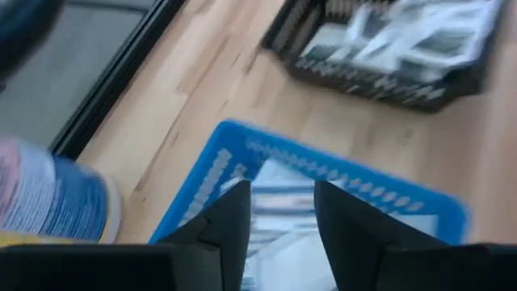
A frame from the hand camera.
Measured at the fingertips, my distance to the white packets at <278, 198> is 3.3 inches.
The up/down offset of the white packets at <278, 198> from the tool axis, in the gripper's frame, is 1.7 inches down.
